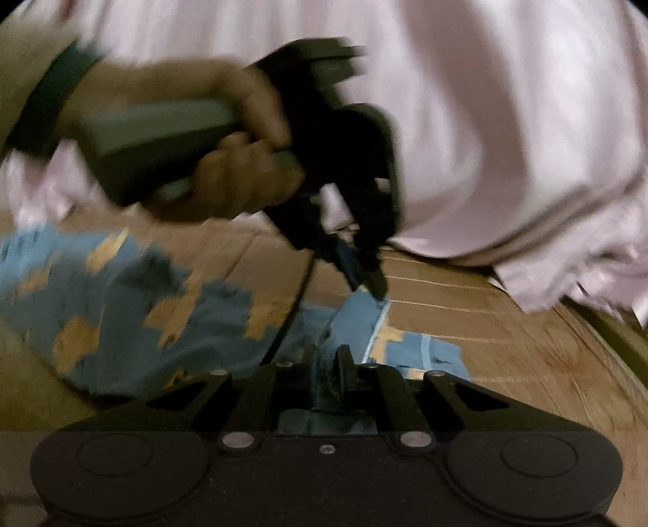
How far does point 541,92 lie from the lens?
239 mm

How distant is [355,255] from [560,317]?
0.35m

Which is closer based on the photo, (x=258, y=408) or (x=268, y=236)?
(x=258, y=408)

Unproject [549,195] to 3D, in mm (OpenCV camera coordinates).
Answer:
(255, -99, 269)

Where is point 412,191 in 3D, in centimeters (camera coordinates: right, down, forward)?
(12.9, -13.9, 43.8)

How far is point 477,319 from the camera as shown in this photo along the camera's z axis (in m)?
0.31

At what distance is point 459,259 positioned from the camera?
0.42 m

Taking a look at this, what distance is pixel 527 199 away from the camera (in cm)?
28.8

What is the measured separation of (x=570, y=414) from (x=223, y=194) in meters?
0.31

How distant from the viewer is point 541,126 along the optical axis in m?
0.25

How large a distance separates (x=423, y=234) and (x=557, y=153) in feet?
0.84

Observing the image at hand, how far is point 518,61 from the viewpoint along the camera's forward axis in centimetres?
25.0

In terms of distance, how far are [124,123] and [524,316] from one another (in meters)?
0.42

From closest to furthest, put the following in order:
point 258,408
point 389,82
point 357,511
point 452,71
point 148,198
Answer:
point 357,511
point 258,408
point 148,198
point 452,71
point 389,82

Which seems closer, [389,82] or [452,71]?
[452,71]

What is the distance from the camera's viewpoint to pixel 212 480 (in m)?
0.04

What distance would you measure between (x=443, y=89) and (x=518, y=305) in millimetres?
330

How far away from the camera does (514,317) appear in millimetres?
323

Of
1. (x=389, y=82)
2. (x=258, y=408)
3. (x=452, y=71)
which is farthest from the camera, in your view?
(x=389, y=82)

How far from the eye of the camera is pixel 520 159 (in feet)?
0.94

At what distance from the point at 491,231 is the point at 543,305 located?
0.13 m

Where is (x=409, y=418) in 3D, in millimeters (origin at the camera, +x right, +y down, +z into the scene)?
(19, 33, 64)

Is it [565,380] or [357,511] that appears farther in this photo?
[565,380]
